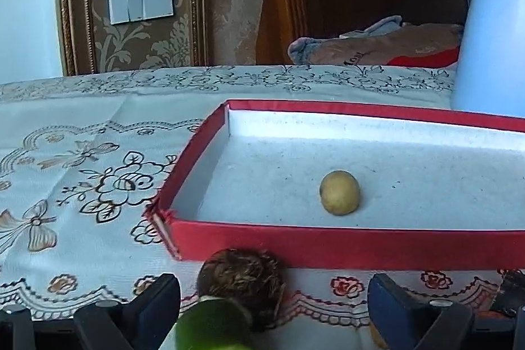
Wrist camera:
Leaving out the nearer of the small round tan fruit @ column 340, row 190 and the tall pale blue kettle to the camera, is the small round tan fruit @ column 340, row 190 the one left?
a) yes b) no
b)
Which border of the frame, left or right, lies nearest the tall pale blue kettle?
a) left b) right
b)
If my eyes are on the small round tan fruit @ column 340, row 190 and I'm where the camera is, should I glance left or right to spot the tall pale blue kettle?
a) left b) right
b)
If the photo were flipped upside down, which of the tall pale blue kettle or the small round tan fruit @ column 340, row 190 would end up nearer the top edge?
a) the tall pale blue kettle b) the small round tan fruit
b)
